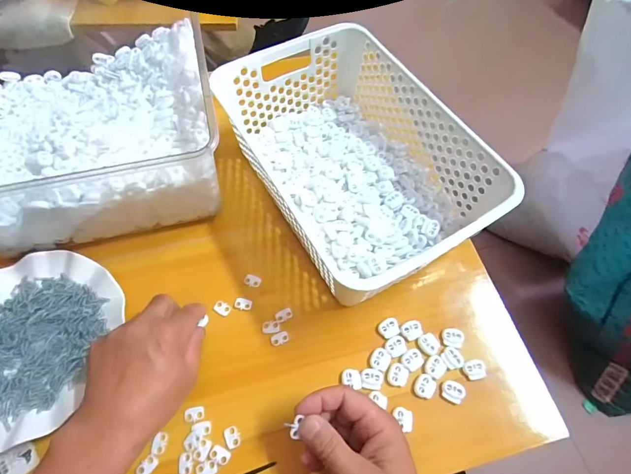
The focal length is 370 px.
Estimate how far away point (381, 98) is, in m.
0.371
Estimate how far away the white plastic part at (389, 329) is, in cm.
39.2
